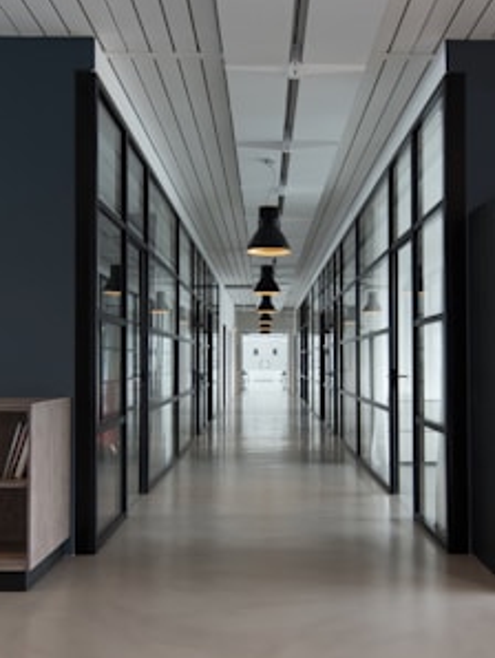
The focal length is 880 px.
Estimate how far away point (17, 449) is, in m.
5.13
